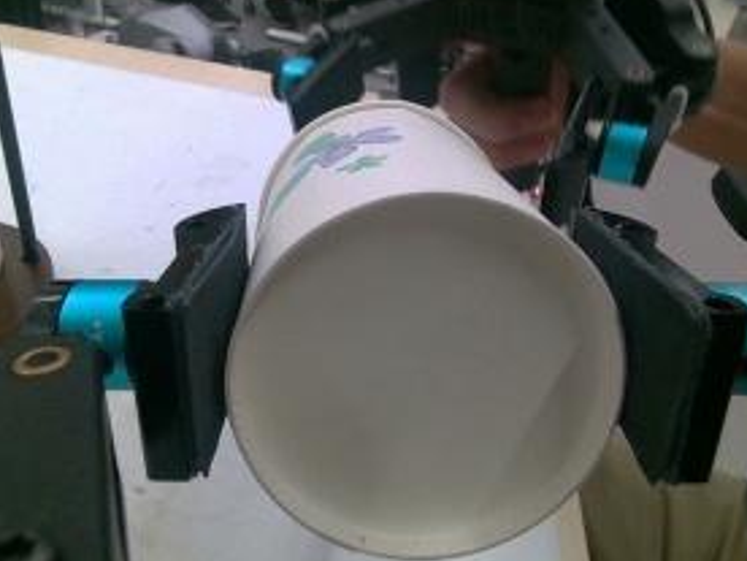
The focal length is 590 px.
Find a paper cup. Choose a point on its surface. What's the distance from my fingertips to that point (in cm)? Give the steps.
Where the fingertips would meet: at (404, 282), depth ~ 11.4 cm
Paper cup: at (428, 364), depth ~ 8.1 cm
Forward = object depth - fingertip depth = 8.1 - 11.4 = -3.3 cm
Right of the fingertips ~ 0.1 cm
Down from the fingertips ~ 0.9 cm
Distance = sqrt(forward**2 + right**2 + down**2) = sqrt((-3.3)**2 + 0.1**2 + 0.9**2) = 3.4 cm
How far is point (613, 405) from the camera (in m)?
0.081
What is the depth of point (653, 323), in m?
0.079
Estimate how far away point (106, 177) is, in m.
0.380
